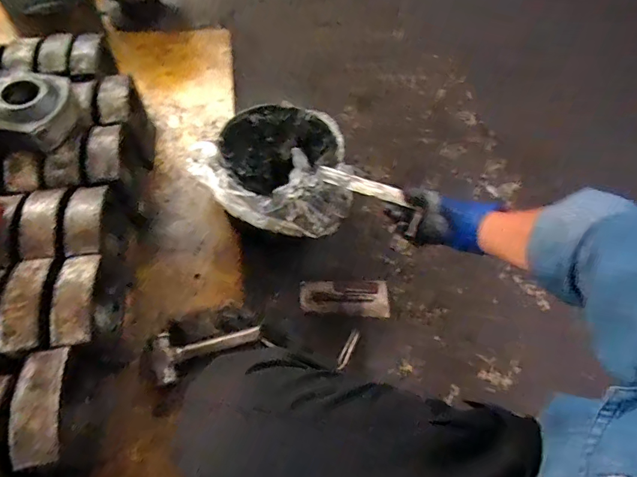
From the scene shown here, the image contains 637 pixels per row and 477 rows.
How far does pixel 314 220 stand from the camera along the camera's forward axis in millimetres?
804

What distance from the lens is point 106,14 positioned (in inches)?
55.23

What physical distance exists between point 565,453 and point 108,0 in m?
1.72

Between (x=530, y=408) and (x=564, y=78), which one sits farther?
(x=564, y=78)

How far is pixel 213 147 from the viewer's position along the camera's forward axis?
0.85 metres

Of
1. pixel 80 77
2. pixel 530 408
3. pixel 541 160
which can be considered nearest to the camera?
pixel 530 408

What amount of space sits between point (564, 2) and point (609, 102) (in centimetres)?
40.2

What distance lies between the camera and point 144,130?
1034 mm

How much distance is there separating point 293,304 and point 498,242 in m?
0.45

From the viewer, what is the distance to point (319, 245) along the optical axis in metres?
0.96

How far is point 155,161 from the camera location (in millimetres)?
1080

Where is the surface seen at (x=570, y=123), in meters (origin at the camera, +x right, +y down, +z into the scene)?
(0.748, -0.343, 1.175)

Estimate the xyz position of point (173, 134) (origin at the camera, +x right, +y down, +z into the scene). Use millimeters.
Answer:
(-421, -303, 1149)

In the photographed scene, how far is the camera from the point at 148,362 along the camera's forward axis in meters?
0.75

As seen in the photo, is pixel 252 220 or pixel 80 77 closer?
pixel 252 220

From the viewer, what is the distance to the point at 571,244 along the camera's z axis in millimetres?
432

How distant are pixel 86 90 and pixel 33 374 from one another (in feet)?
2.18

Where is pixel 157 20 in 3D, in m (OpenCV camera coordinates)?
(-0.656, -0.888, 1.610)

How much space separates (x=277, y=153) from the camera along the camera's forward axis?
1.01m

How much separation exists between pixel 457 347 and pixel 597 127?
32.35 inches

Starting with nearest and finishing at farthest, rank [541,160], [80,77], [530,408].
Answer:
[530,408] → [80,77] → [541,160]

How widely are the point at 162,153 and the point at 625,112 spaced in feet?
4.25

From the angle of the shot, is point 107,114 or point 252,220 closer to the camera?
point 252,220
